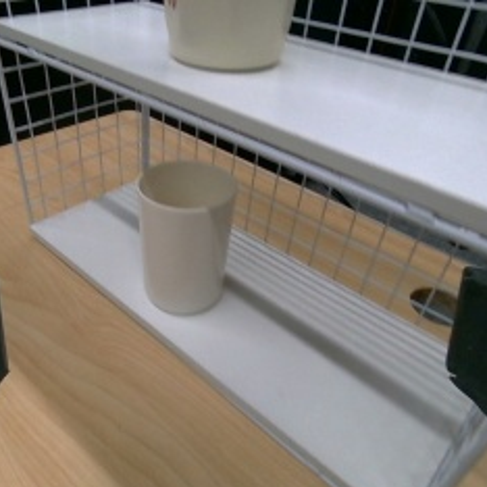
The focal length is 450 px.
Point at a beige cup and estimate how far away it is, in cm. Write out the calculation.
Position in the image: (186, 188)
Edges: (187, 163), (187, 313)
Span in the image = 313 - 163 = 150 px
Physical span ≈ 11.6 cm
Depth = focal length * physical span / span in the image = 450 * 11.6 / 150 = 34.8 cm
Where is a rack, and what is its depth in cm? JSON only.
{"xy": [386, 152], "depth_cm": 18.5}
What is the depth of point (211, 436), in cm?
29.5
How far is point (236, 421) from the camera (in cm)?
30.4
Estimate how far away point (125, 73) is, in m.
0.255
